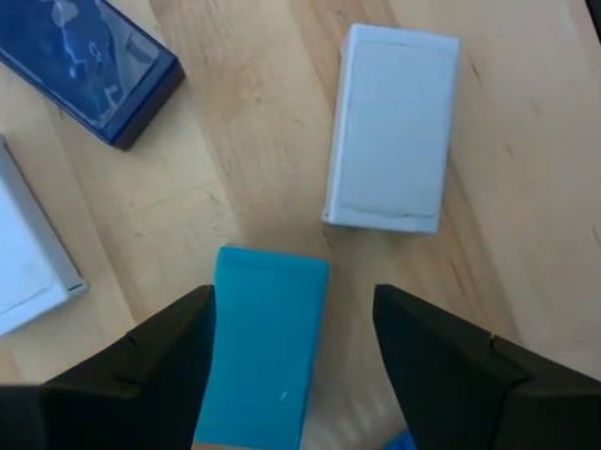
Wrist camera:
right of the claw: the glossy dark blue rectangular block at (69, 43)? no
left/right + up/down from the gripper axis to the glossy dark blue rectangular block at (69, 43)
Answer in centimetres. left 6.8 centimetres, up 6.7 centimetres
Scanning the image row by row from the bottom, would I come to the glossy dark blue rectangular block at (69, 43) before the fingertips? no
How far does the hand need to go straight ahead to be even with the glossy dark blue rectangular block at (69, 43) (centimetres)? 3.6 centimetres
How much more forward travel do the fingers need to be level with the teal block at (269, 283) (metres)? 0.014 metres
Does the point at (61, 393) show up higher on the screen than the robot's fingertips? no
